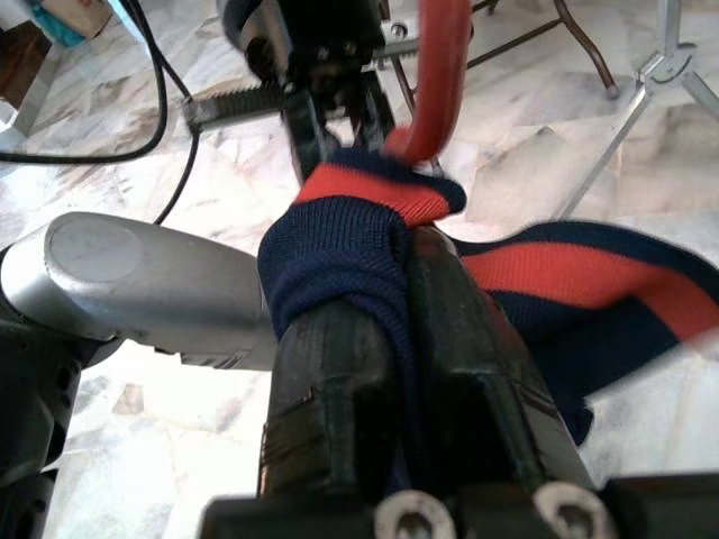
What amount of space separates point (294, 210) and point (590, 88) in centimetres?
133.8

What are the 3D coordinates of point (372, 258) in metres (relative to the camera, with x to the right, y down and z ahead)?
(0.002, 0.000, 0.067)

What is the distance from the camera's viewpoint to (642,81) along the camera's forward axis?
801 mm

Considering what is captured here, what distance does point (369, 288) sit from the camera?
2.54 inches

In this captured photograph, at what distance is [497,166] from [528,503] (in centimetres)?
115.8

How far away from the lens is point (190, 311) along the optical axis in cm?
26.2

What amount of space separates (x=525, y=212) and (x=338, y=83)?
0.916m

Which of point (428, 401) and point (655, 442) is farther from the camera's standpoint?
point (655, 442)

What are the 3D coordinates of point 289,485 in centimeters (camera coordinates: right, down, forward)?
(-1.1, 3.4, 6.8)

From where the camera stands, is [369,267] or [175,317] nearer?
[369,267]

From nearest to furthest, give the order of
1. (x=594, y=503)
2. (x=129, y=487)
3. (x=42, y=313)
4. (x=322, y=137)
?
(x=594, y=503), (x=322, y=137), (x=42, y=313), (x=129, y=487)

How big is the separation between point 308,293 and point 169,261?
21.9 cm

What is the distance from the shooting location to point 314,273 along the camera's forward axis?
6.6 cm

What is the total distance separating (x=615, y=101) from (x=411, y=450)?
1.293 m

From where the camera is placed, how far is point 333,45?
6.86 inches

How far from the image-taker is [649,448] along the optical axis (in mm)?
744

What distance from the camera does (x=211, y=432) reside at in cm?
99.9

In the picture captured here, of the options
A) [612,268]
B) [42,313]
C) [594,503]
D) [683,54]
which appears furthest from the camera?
[683,54]

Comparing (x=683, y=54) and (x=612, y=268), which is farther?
(x=683, y=54)

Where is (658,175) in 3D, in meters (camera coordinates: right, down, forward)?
(0.633, -0.182, 0.962)

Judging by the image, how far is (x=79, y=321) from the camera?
244 millimetres

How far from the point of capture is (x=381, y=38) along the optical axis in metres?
0.182

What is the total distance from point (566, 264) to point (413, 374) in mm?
54
